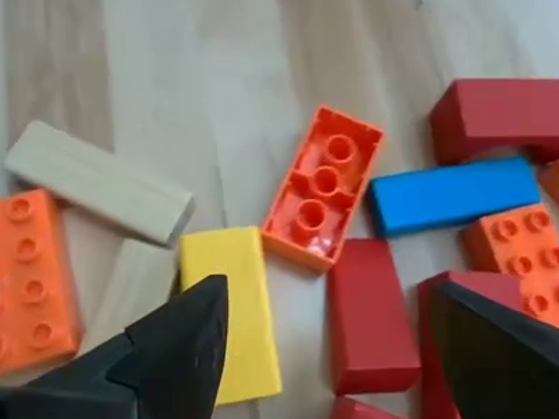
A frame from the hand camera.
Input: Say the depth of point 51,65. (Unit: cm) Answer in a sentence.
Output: Seen from the camera, point 51,65 lies at a depth of 21.6 cm.
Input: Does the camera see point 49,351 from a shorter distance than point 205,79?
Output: yes
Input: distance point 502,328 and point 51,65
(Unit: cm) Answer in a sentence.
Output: The actual distance between point 502,328 and point 51,65 is close to 22.0 cm.
